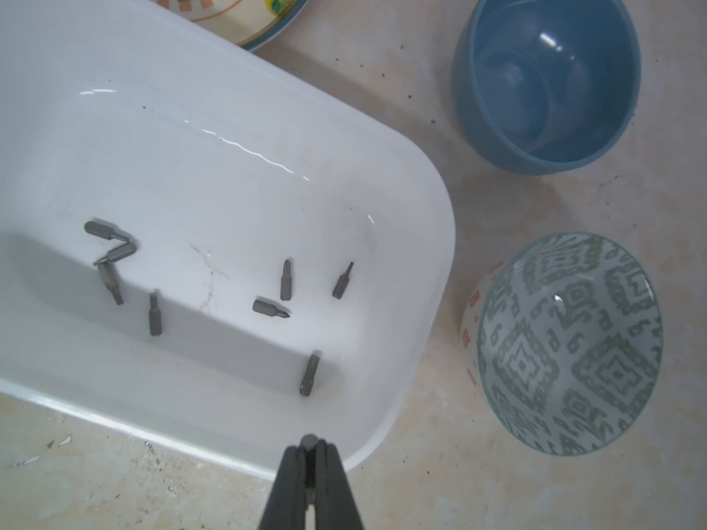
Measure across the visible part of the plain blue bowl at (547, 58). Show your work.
Physical size: about 11.7 cm
Edge pixels: (452, 87), (639, 87)
Apparent size = 639 - 452 = 187 px
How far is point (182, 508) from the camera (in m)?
0.194
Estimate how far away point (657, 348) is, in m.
0.176
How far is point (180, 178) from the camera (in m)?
0.188
